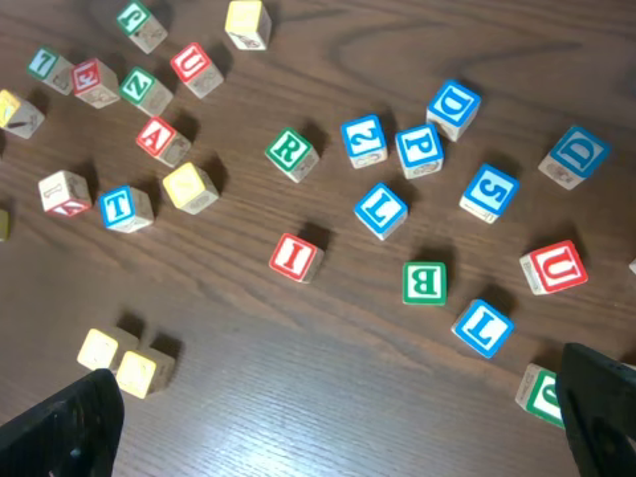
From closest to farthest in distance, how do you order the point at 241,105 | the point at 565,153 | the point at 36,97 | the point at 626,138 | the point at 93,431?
the point at 93,431, the point at 565,153, the point at 626,138, the point at 241,105, the point at 36,97

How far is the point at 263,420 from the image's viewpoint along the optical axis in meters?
0.35

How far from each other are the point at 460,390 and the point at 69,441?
0.975 ft

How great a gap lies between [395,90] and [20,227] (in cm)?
38.8

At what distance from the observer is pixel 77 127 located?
0.44m

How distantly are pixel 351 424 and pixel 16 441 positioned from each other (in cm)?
30.0

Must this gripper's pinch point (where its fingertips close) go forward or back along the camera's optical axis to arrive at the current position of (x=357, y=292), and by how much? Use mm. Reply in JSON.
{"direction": "forward", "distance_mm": 255}

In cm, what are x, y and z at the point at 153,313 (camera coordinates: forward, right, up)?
(38.6, -14.7, -6.7)

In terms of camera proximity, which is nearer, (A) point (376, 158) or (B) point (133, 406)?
(A) point (376, 158)

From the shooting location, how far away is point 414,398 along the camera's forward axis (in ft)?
1.08

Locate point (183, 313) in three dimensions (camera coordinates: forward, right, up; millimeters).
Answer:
(379, -118, -66)

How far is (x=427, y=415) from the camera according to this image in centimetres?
32.4

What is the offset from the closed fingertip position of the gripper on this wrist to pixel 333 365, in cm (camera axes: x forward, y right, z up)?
(25.0, 1.1, -6.7)

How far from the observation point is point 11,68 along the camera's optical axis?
468 millimetres

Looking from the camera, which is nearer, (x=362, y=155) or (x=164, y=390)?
(x=362, y=155)

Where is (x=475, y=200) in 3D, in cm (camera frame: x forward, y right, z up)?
(31.2, 11.5, 2.8)

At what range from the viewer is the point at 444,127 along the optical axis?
1.106 ft

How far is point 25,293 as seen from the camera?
0.42m

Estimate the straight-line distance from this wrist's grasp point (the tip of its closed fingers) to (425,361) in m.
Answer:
0.26

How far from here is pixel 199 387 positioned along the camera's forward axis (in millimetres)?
366

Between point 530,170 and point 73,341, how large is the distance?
0.43m

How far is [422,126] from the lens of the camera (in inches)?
12.93

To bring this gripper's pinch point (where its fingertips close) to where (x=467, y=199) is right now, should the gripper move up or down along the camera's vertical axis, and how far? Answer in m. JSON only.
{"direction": "up", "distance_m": 0.063}

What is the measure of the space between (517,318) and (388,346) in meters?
0.10

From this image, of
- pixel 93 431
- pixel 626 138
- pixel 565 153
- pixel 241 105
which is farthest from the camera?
pixel 241 105

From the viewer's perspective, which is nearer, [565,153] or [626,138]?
[565,153]

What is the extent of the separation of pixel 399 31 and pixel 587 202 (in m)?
0.21
